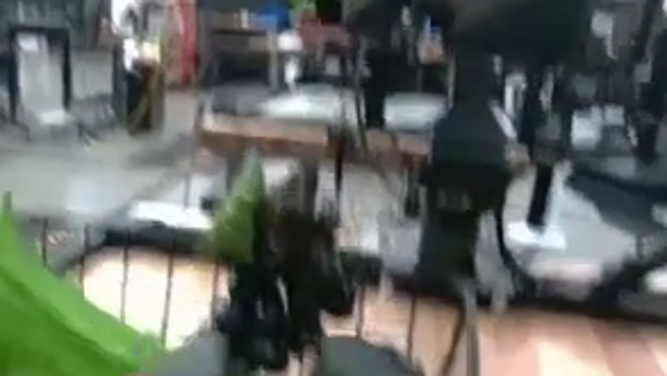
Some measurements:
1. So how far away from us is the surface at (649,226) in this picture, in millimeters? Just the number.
2970
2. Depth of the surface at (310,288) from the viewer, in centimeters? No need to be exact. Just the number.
37
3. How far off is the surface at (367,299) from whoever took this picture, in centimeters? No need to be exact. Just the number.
73
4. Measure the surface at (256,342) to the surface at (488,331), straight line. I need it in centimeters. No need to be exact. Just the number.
36
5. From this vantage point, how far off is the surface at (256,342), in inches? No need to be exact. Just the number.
15
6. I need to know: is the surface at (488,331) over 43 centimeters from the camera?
Yep
